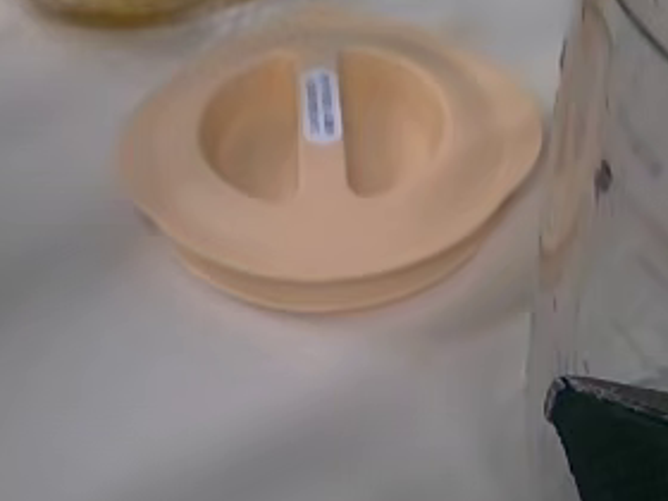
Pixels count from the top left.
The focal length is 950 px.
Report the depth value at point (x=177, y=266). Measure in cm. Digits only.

31.3

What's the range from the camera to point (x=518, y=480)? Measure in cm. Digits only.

25.9

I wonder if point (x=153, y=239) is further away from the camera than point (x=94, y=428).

Yes.

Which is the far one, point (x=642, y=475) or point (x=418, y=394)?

point (x=418, y=394)

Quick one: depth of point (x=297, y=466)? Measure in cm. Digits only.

26.0

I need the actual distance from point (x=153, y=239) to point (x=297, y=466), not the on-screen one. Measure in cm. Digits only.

10.2

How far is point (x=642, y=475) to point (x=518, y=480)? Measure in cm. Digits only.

17.7

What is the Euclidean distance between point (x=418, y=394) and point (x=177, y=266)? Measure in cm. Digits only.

9.1

